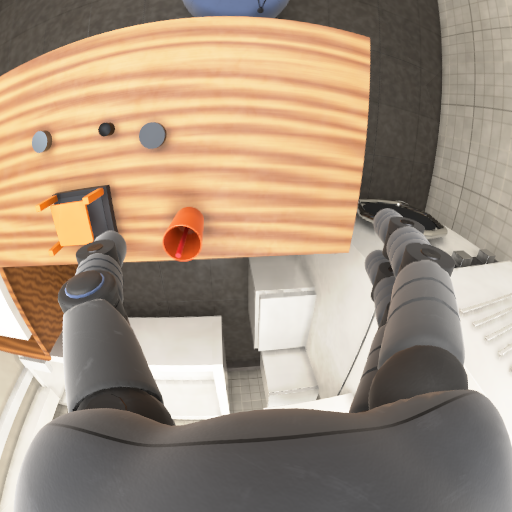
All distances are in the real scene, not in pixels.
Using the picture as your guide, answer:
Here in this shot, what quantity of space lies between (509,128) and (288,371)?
1.839 m

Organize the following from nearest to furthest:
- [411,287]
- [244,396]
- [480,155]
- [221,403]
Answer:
[411,287] → [480,155] → [221,403] → [244,396]

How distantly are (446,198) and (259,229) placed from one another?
1.466 m

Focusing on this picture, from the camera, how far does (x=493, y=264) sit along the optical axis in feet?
2.247

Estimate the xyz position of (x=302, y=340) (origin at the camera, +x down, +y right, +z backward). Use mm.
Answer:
(498, 274, -1415)

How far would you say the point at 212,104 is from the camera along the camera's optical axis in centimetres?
47.0

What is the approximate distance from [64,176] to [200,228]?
397 mm

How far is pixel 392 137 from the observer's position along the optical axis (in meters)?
1.274

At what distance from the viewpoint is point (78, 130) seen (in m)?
0.442

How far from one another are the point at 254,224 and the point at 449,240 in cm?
96.5

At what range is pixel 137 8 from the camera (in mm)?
756

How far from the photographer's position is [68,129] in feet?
1.423

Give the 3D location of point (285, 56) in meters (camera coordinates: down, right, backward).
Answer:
(-0.438, 0.065, -0.430)

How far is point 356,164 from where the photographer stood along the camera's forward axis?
0.571 meters

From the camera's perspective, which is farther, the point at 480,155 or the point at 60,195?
the point at 480,155

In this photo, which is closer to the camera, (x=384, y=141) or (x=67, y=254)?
(x=67, y=254)

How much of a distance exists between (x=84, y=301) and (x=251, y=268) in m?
1.356

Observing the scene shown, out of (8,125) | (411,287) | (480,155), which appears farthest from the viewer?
(480,155)

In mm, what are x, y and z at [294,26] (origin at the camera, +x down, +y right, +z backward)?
(-511, 86, -393)

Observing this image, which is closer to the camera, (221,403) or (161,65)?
(161,65)

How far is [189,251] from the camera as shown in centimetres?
52.7

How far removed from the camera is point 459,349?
4.4 centimetres

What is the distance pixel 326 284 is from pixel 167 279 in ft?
3.294
